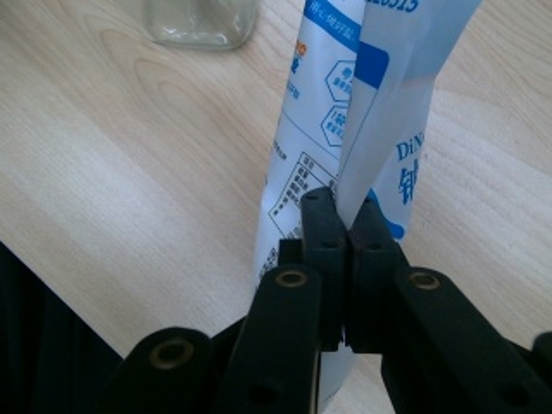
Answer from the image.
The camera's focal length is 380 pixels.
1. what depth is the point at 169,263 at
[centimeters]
Around 23.2 centimeters.
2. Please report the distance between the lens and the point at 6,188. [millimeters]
The camera is 244 millimeters from the point at 6,188.
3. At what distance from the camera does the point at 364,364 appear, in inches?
8.6 inches or so.
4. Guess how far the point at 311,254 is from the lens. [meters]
Somewhere near 0.079 meters.
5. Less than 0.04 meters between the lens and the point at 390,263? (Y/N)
N
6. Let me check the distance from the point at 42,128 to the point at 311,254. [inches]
9.1 inches or so.
